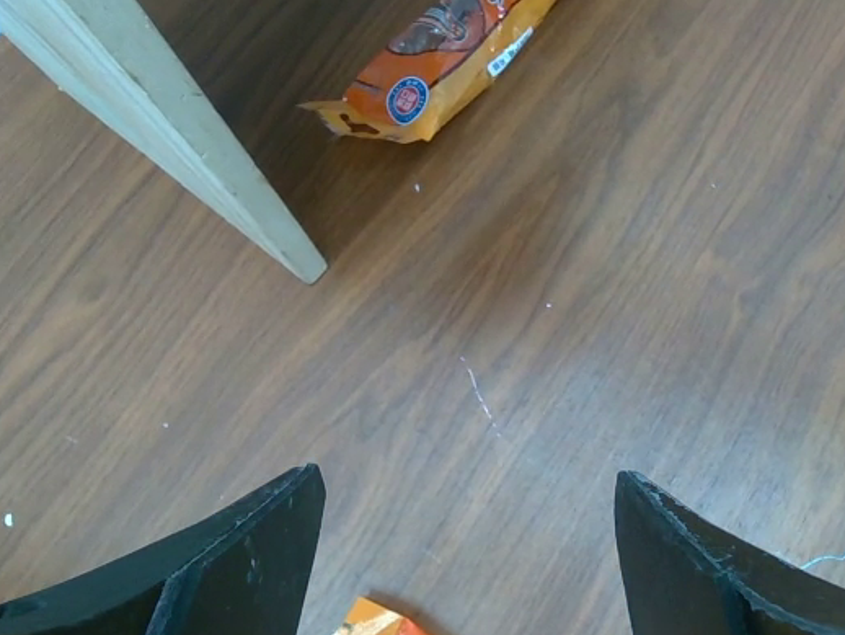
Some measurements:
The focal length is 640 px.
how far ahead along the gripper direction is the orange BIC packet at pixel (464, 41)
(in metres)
Still 0.275 metres.
